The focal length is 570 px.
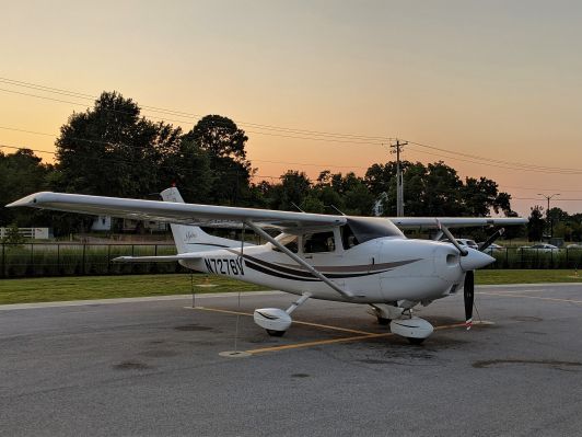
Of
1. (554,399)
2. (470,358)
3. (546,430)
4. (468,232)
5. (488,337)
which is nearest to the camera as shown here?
(546,430)

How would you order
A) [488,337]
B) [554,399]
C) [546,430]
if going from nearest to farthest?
1. [546,430]
2. [554,399]
3. [488,337]

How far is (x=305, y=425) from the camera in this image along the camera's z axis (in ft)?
17.5

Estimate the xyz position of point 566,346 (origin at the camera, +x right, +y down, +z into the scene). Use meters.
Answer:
(4.80, 2.23, 10.06)

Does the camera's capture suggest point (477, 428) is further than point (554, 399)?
No

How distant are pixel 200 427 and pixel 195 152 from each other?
7252 centimetres

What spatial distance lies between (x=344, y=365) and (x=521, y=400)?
2592 millimetres

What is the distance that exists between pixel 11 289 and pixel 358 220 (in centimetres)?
1331

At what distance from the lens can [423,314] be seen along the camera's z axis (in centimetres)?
1437

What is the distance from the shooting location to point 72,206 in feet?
30.0

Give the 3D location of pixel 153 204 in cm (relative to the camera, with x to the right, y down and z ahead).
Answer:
(-238, -25, 985)

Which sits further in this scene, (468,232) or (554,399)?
(468,232)

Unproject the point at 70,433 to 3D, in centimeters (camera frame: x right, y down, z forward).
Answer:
(-195, 189, 501)

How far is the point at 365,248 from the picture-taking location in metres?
10.8

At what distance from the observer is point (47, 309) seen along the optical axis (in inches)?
570

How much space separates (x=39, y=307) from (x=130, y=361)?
7984 mm

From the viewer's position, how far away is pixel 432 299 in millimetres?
10246

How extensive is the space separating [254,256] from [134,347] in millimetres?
4251

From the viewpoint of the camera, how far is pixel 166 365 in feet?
26.3

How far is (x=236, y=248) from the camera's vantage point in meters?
14.5

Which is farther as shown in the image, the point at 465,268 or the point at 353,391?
the point at 465,268

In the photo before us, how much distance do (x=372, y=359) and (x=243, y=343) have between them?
2.43 meters

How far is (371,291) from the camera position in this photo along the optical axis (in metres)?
10.6
